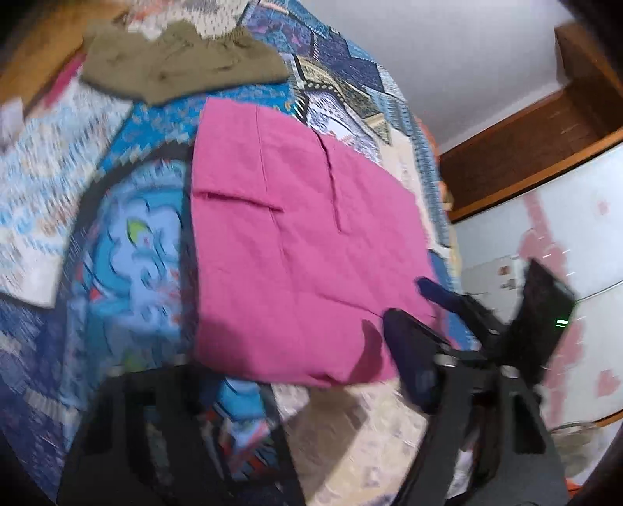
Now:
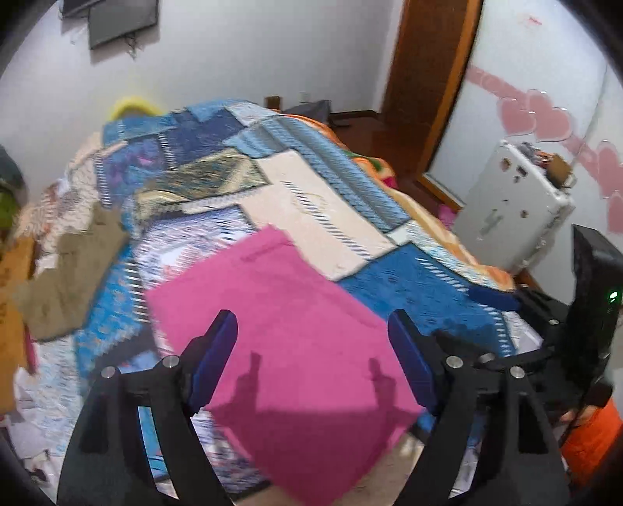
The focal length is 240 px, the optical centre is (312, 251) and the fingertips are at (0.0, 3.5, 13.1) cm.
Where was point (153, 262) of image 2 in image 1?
[321, 118]
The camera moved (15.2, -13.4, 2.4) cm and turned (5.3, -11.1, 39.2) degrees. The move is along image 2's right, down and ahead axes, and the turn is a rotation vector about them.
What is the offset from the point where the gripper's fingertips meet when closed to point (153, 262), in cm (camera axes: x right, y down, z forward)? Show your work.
In image 1: (321, 118)
Lens distortion: too large to triangulate
Depth by eye ~ 24.0 cm
Right of the camera ~ -19.0 cm
Down from the camera ~ 1.4 cm
Offset = (right, down, depth) - fingertips = (-19.0, 1.4, 24.0) - (0.0, 3.5, 13.1) = (-19.0, -2.1, 10.9) cm
Is that point where the fingertips would close? no
